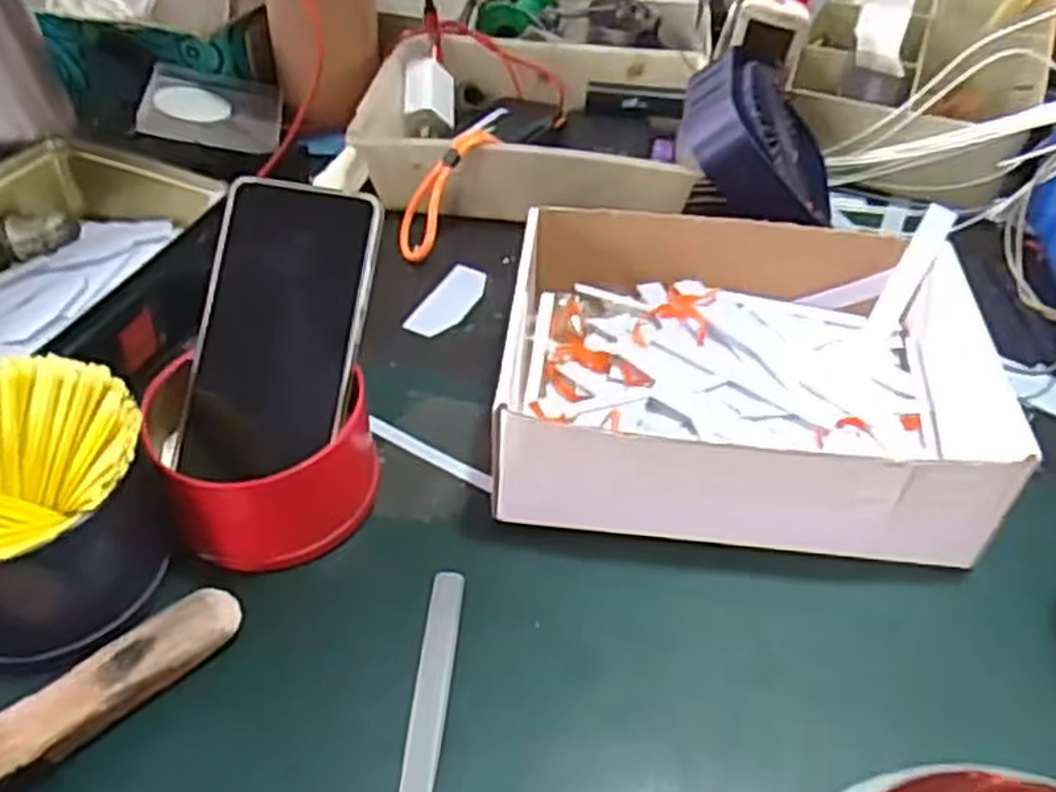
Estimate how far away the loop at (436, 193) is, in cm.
59.2
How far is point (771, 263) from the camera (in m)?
0.44
